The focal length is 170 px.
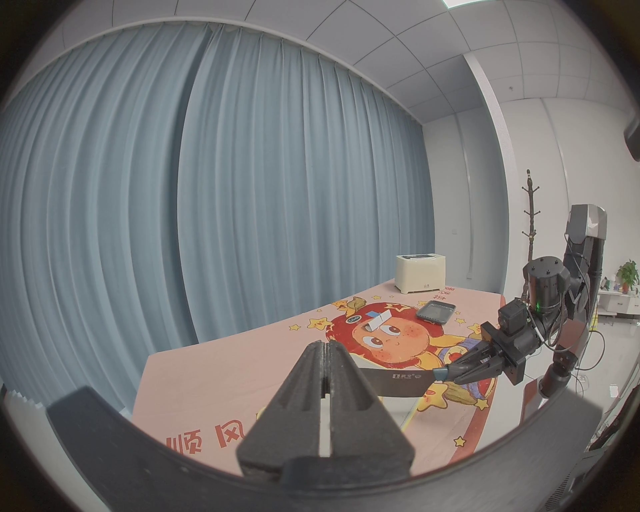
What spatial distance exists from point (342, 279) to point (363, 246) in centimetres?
35.8

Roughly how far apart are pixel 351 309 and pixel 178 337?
2.975 ft

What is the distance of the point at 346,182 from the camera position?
1.355m

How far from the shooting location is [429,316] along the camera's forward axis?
485 millimetres

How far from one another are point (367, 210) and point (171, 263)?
4.889ft

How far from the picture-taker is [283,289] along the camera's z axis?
111.3 centimetres

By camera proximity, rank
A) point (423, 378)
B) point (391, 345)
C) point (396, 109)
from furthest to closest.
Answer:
point (396, 109)
point (391, 345)
point (423, 378)

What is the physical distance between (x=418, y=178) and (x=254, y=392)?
276.4 cm

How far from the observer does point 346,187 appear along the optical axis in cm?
136.0

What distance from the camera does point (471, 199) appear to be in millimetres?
2000

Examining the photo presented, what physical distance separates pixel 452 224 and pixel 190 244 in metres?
3.181

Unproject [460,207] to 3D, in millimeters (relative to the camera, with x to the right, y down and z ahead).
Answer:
(2168, -743, 2167)

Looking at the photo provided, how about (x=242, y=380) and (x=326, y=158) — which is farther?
(x=326, y=158)

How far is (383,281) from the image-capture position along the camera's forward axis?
1727 millimetres

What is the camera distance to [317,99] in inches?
44.99

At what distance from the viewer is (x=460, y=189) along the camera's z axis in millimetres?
2102

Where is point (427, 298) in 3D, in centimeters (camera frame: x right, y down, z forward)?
(44.9, 17.9, 64.3)

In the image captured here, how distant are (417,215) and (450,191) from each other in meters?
0.878

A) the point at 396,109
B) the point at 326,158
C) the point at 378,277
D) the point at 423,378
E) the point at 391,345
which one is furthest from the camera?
the point at 396,109

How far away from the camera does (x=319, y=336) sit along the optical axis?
46.9 cm

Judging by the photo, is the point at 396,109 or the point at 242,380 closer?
the point at 242,380

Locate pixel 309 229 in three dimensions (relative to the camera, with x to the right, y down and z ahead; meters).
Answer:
(-0.070, -0.179, 1.180)

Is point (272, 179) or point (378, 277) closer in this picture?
point (272, 179)
